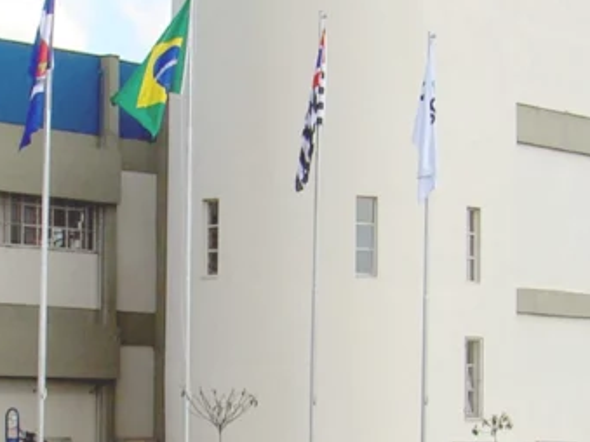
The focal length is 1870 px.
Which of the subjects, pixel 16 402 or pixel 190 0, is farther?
pixel 16 402

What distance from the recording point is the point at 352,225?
4171 centimetres

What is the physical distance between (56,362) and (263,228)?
28.6 ft

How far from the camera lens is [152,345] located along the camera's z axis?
5032 cm

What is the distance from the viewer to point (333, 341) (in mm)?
41373

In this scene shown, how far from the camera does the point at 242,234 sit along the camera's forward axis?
41991 millimetres

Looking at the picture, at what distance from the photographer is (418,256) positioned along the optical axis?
42.4m

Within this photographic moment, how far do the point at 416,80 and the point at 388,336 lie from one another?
588 cm

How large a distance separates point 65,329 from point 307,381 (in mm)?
9324

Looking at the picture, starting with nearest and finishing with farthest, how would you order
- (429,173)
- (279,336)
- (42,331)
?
(42,331) < (429,173) < (279,336)

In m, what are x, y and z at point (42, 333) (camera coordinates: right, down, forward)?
(-3.56, 1.58, 26.21)

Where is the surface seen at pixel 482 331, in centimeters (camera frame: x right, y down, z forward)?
(440, 259, 4398)

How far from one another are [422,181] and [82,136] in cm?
1863

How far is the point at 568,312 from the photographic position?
1872 inches

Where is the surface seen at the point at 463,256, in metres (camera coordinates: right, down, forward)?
(3.91, 0.83, 43.45)

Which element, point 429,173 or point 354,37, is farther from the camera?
point 354,37

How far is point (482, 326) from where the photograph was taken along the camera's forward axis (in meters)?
44.0

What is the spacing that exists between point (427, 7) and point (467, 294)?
22.0 feet

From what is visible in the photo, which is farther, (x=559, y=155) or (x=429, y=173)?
(x=559, y=155)

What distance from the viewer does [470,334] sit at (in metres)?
43.6

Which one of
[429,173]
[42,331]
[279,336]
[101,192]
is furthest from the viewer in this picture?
[101,192]

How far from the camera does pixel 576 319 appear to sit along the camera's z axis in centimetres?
4813

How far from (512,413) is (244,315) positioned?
7.61m
